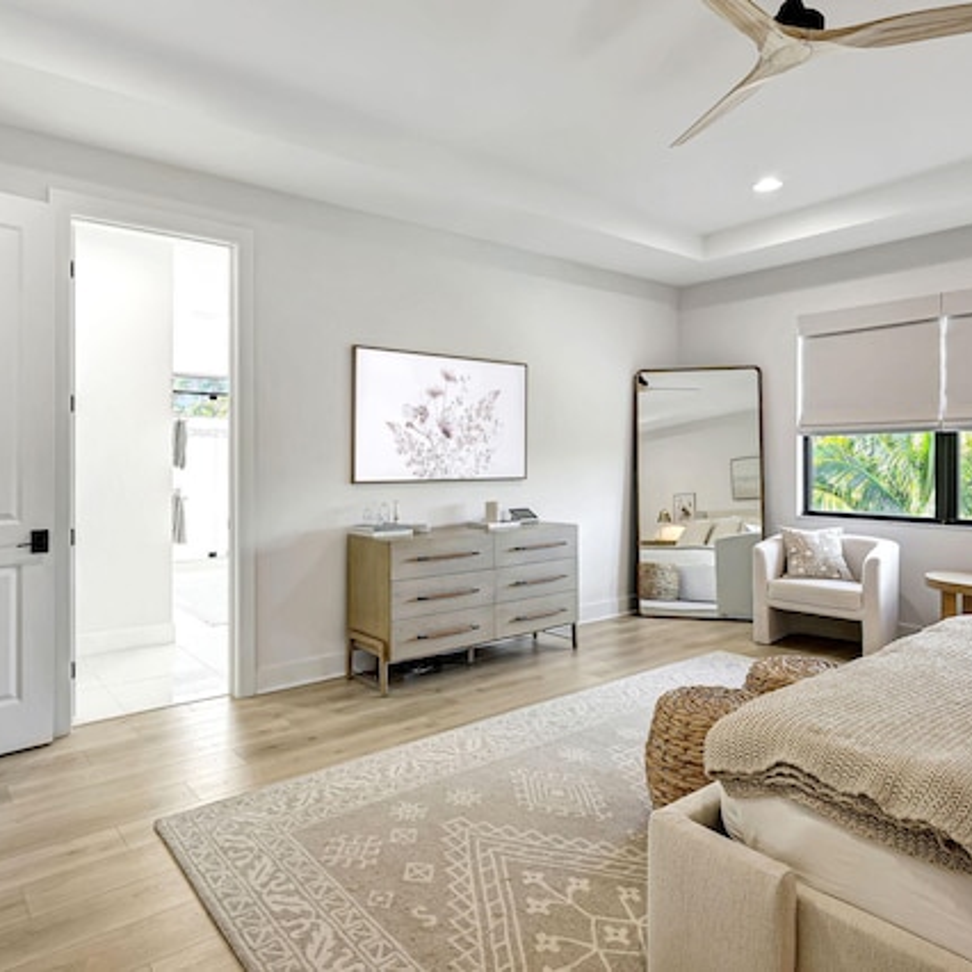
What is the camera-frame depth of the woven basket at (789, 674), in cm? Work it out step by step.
Edge pixels: (743, 690), (834, 660)
True size parallel to the image plane ~ 37.1 cm
Size in the image = sqrt((834 - 743)**2 + (690 - 660)**2) = 96 px
Focal length ~ 700 px
Distance from the camera = focal length * true size / size in the image = 700 * 37.1 / 96 = 270.5 cm
